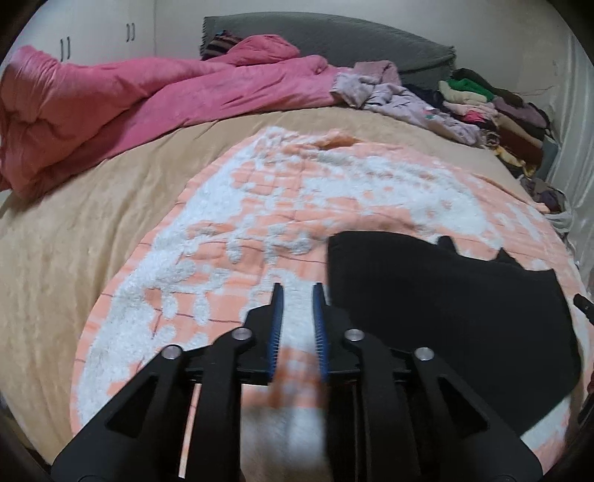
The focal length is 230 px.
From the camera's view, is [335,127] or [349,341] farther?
[335,127]

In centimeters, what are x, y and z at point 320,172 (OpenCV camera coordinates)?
(3.7, -9.8, 34.1)

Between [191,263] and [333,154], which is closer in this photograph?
[191,263]

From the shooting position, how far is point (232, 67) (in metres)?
1.045

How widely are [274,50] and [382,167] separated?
1361 millimetres

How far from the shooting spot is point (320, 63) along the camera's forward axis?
3.682ft

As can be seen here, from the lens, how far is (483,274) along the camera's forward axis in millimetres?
194

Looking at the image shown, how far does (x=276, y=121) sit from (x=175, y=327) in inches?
21.65

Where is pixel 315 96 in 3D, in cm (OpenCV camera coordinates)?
(6.4, -48.2, 68.0)

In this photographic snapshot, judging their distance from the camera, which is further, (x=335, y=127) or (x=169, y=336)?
(x=335, y=127)

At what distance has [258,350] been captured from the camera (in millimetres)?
71

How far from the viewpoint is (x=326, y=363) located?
6.7 cm

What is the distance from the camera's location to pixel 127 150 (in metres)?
0.430

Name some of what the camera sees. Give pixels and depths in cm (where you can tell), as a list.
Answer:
- peach-and-white blanket (260, 208): 27.6 cm
- grey headboard cushion (352, 41)
- black garment (445, 315): 15.5 cm
- crumpled pink duvet (111, 104)

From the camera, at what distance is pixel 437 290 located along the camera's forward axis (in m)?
0.169

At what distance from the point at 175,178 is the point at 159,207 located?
0.273 ft

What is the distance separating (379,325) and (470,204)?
0.355 meters

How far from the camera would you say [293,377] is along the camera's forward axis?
5.53 inches
